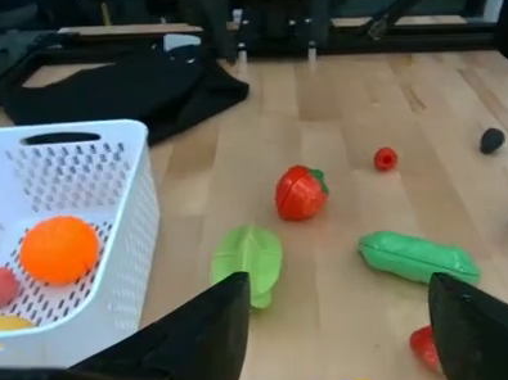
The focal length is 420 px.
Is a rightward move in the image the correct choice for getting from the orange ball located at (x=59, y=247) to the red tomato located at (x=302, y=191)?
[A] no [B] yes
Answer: B
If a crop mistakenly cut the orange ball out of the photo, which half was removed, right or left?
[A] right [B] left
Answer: B
